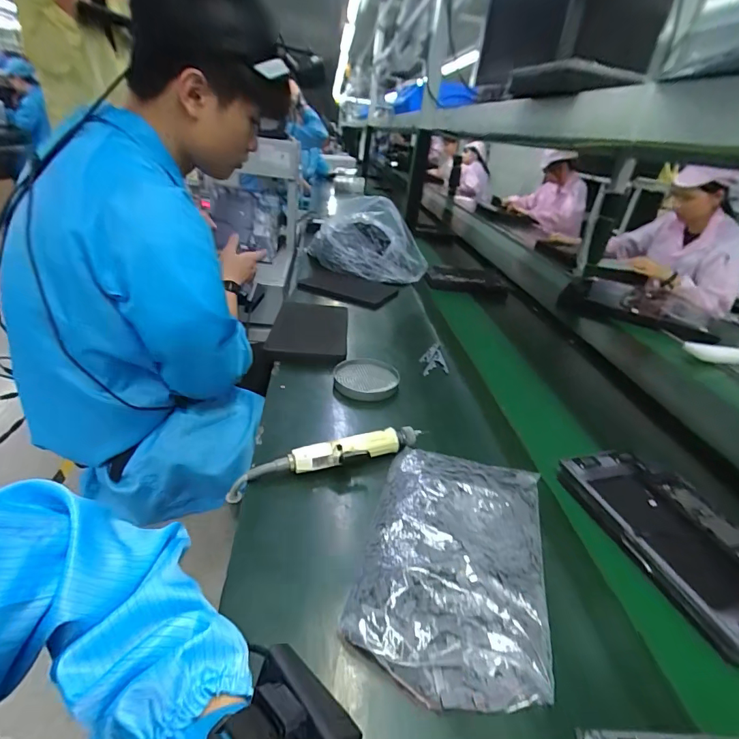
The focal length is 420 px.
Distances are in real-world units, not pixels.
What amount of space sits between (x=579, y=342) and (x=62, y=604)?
1.104 metres

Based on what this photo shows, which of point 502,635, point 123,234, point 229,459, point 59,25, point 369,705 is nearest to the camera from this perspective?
point 369,705

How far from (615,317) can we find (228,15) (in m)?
1.265

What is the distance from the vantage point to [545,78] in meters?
0.602

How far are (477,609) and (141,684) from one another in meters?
0.275

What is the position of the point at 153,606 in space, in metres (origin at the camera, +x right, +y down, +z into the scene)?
(-0.140, 0.154, 0.275)

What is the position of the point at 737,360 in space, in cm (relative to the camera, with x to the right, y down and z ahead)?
(91.3, -2.1, 104.7)

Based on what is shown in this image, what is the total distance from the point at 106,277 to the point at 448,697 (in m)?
0.612

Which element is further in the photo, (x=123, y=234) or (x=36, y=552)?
(x=123, y=234)

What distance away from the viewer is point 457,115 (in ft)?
3.375

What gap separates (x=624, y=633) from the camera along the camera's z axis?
1.340ft

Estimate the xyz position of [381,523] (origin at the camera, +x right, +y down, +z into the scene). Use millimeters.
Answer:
(13, 170, 467)

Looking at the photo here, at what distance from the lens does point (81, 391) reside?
656mm

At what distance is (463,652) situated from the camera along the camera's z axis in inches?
14.42

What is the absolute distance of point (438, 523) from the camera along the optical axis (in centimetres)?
46.5

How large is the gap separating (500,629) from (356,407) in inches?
15.33

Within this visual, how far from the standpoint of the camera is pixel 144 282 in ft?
1.899

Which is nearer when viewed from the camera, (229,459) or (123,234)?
(123,234)

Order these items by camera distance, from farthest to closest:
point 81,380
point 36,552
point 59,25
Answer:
1. point 59,25
2. point 81,380
3. point 36,552

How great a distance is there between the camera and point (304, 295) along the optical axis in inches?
44.74

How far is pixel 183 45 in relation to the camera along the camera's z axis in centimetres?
53.6

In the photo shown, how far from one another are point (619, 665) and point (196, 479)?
64.8 centimetres
